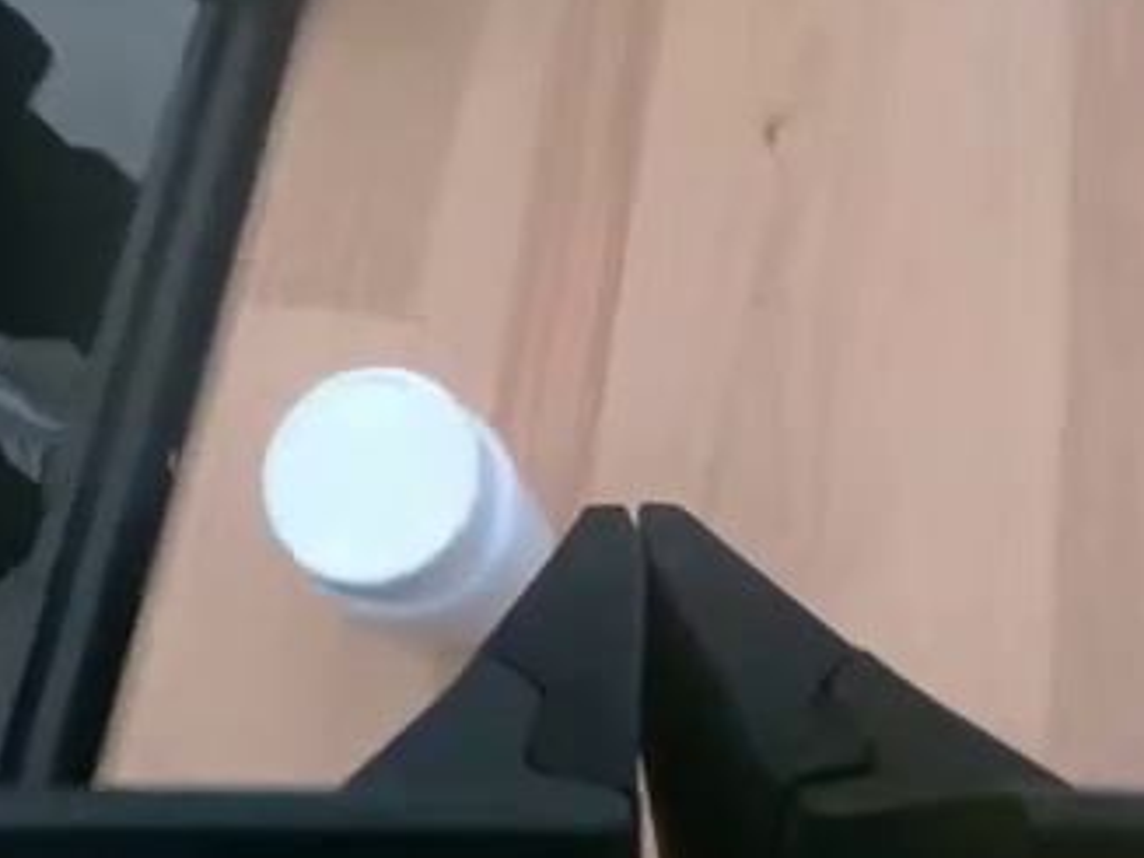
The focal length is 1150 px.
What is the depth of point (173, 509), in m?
0.263
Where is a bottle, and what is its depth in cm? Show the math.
Position in the image: (404, 509)
Edges: (320, 590), (485, 424)
Size in the image = sqrt((485 - 320)^2 + (590 - 424)^2) = 234 px
Real size: about 3.6 cm
Distance = focal length * real size / size in the image = 1150 * 3.6 / 234 = 17.7 cm
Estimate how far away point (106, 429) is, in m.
0.269
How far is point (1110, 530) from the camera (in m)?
0.224
